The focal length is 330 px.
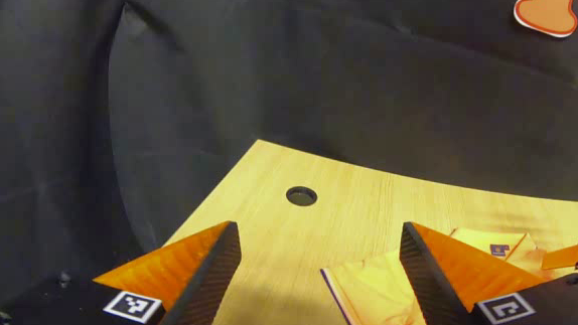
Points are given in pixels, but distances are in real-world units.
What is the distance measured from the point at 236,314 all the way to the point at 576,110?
2.234 ft

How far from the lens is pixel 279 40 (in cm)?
55.9

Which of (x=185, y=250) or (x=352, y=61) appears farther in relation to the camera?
(x=352, y=61)

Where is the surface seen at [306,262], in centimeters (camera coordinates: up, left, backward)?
(-16.7, -2.2, -45.1)

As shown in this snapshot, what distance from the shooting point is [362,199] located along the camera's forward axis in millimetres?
585

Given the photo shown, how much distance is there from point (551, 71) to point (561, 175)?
0.298m

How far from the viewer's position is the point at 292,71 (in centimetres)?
59.4

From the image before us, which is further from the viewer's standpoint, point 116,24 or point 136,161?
point 136,161

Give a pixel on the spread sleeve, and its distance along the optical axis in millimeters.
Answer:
(372, 304), 389 millimeters

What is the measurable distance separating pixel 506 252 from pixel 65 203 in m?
0.829

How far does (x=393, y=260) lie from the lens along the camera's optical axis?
0.460 meters

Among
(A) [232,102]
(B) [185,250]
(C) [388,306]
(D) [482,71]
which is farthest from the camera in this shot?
(A) [232,102]

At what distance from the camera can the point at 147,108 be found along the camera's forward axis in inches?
24.50

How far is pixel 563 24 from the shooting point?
338mm

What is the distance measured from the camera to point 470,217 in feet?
1.791

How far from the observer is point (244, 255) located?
450mm

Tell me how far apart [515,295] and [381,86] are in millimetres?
536

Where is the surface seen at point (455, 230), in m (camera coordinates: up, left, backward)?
(-0.152, -0.282, -0.504)
